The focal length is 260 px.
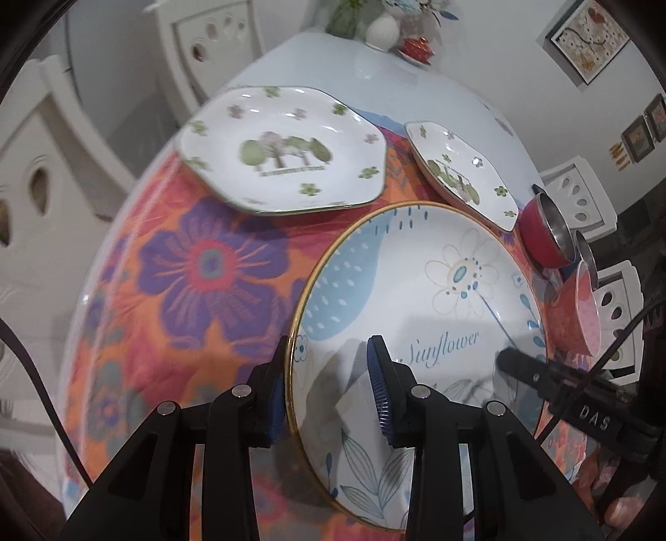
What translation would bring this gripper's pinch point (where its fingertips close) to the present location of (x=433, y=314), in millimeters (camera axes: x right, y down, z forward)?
(64, -12, 18)

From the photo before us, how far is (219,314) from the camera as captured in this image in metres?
0.160

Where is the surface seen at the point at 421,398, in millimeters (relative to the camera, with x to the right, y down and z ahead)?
(29, 39, 72)

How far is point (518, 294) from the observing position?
0.535 feet

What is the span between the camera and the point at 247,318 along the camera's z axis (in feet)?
0.541

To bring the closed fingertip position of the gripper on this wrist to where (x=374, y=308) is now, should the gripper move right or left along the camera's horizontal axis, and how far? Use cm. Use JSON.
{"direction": "right", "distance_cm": 2.4}

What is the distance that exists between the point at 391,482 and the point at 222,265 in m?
0.174

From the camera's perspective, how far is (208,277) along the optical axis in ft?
0.544

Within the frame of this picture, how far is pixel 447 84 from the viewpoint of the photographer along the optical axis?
22.34 inches

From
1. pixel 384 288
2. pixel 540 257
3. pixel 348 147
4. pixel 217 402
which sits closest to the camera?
pixel 217 402

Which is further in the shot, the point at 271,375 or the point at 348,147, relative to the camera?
the point at 348,147

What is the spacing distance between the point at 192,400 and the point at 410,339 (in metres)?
0.141

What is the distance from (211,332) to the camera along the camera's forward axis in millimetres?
154

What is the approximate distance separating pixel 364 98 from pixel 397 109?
0.059m

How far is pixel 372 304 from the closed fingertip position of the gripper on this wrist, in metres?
0.031

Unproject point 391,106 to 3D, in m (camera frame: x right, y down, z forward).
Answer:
(0.103, -0.286, 0.349)

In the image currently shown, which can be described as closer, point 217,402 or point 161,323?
point 217,402

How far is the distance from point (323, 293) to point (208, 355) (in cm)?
9.5

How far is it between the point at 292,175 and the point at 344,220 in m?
0.063

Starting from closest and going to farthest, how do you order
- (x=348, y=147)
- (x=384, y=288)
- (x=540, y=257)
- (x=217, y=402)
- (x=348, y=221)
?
(x=217, y=402) < (x=384, y=288) < (x=348, y=221) < (x=348, y=147) < (x=540, y=257)

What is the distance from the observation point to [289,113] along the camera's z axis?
0.243 m

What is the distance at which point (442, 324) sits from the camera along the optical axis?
148 millimetres

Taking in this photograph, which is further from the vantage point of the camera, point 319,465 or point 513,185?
point 513,185

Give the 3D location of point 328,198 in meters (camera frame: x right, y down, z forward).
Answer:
(-0.002, -0.067, 0.208)

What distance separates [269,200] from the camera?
196 millimetres

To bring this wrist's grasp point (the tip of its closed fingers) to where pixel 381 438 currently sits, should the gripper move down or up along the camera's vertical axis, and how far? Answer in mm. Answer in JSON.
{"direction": "down", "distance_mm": 47}

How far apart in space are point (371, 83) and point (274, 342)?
473mm
